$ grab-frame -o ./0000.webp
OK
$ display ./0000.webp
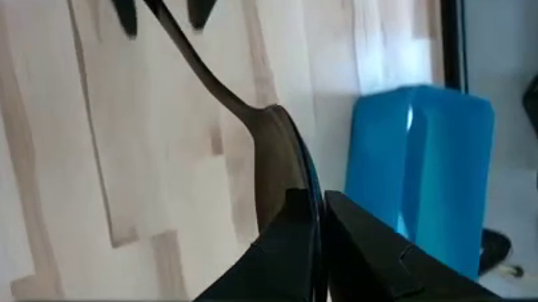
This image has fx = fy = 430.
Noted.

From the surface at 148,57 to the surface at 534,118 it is 246.1 centimeters.
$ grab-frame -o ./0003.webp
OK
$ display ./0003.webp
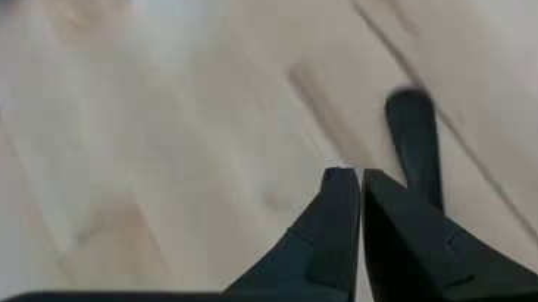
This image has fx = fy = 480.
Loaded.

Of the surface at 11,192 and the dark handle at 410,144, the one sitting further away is the surface at 11,192.
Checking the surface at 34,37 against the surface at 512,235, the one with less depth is the surface at 512,235.
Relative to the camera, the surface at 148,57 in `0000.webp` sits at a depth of 28.2 centimeters.
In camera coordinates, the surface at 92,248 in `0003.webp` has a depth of 22.7 centimeters.
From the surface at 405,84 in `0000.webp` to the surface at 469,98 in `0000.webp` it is 6.4 centimeters.
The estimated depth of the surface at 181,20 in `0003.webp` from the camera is 23.6 centimeters.
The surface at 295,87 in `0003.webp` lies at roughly 21.3 centimeters from the camera.
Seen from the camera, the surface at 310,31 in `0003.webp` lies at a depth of 21.5 centimeters.
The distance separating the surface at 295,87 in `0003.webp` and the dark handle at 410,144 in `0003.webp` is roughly 5.7 centimeters.
